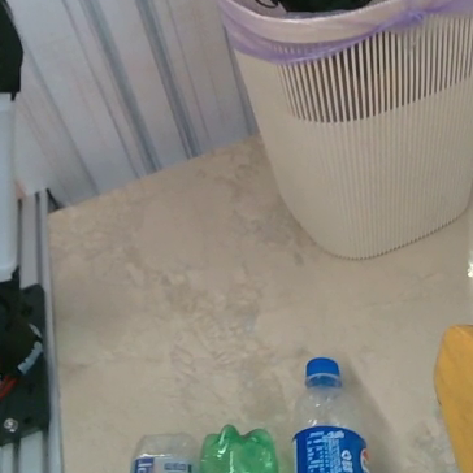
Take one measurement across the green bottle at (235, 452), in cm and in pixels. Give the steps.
Physical size ≈ 5.7 cm
Edge pixels: (202, 452), (274, 452)
Size in the image = 274 − 202 = 72 px
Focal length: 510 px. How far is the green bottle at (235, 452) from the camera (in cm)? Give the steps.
Depth = focal length × physical size ÷ size in the image = 510 × 5.7 ÷ 72 = 40.4 cm
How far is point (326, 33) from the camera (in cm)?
39.6
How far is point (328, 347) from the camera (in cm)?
50.5
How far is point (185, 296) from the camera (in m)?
0.60
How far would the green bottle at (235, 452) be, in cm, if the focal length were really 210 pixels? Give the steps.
Depth = focal length × physical size ÷ size in the image = 210 × 5.7 ÷ 72 = 16.6 cm
